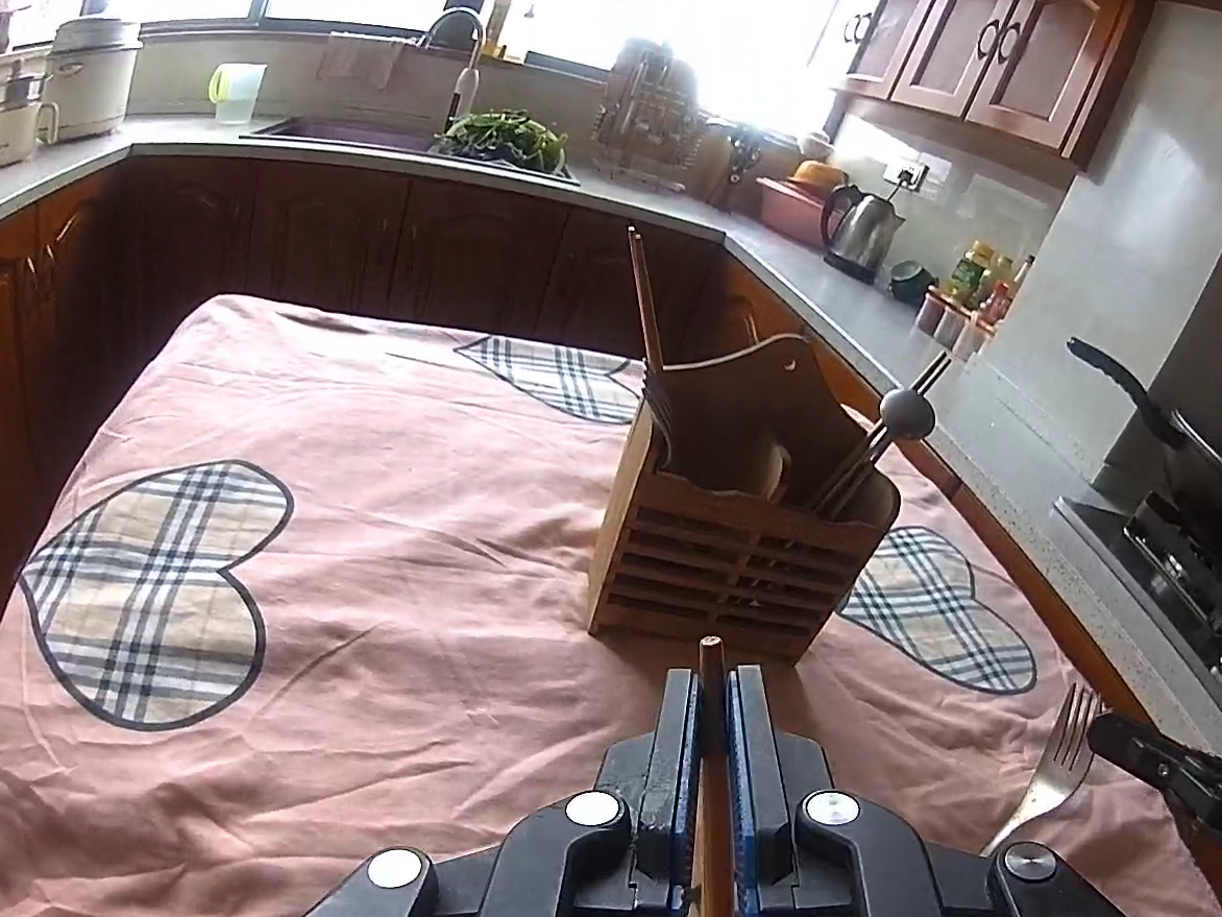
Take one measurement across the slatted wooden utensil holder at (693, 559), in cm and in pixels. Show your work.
Physical size: about 18.9 cm
Edges: (727, 647), (776, 337)
Apparent size = sqrt((776 - 727)^2 + (647 - 337)^2) = 314 px
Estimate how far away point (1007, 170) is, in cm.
130.6
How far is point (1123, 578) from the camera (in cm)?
60.9
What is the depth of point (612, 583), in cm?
35.6
